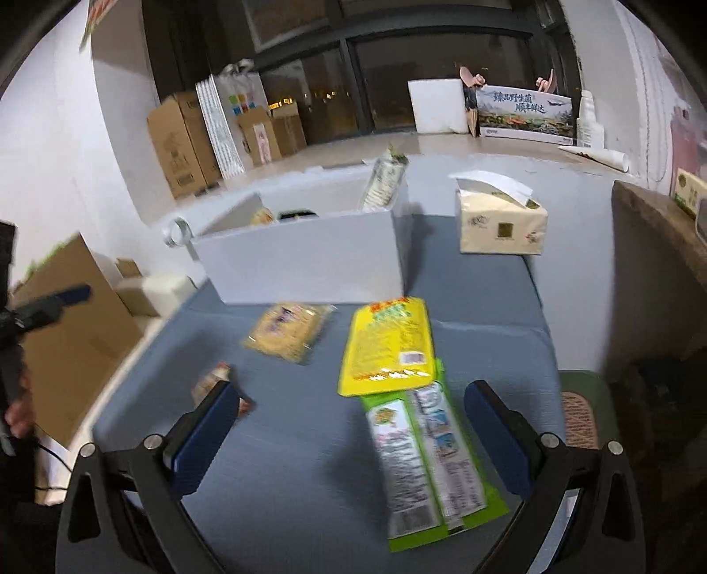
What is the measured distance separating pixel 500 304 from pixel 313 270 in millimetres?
224

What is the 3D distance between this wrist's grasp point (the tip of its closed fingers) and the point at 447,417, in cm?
9.9

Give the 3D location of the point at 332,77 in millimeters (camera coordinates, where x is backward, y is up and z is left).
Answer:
(-759, 861, 60)

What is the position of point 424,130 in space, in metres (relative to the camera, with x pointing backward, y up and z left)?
(-0.671, 0.526, -0.229)

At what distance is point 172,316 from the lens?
418 millimetres

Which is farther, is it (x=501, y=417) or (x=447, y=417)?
(x=447, y=417)

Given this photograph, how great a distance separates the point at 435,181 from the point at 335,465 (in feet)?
1.537

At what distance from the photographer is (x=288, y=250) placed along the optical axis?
0.303 meters

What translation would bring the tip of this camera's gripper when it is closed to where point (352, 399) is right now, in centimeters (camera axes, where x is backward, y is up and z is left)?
(-10.5, -4.8, -0.3)

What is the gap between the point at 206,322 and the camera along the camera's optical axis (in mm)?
377

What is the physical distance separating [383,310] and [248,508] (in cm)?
23.4

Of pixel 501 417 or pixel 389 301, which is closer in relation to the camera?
pixel 501 417

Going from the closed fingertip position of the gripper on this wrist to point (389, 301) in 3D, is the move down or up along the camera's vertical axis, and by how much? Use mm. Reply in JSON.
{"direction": "up", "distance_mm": 40}

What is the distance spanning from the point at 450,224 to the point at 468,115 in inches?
15.69

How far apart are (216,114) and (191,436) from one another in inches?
39.45

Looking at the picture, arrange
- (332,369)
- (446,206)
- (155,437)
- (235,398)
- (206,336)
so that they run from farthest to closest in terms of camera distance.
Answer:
(446,206)
(206,336)
(332,369)
(235,398)
(155,437)

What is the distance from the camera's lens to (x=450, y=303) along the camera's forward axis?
301 mm

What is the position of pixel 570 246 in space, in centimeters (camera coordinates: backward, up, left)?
(-41.2, 12.1, -45.8)

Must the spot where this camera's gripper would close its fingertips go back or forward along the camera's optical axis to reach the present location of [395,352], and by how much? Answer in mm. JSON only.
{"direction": "forward", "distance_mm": 110}

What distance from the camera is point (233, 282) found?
0.364 m

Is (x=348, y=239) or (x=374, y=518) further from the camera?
(x=348, y=239)

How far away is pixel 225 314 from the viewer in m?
0.381

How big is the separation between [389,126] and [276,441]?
1.041 m

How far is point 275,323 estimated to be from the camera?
311mm

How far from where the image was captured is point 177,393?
0.905ft

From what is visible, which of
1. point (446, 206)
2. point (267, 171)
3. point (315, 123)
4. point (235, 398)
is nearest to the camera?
point (235, 398)

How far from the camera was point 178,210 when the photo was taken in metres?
0.670
